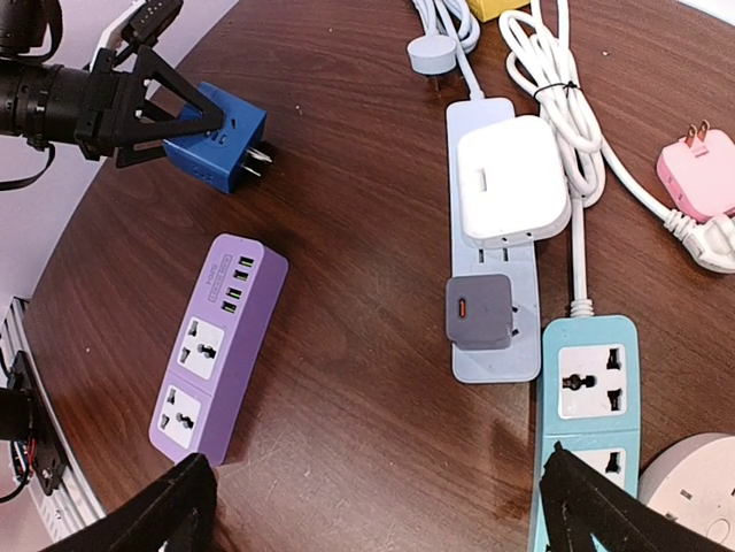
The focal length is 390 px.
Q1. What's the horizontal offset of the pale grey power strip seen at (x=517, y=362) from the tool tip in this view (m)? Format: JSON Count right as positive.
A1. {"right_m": 0.067}

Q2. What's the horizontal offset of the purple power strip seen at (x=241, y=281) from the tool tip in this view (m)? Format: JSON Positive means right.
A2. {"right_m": -0.086}

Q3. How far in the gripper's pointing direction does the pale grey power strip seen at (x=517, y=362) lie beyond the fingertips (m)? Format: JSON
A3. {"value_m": 0.081}

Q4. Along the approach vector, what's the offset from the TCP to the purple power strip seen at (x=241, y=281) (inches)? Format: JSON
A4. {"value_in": 6.1}

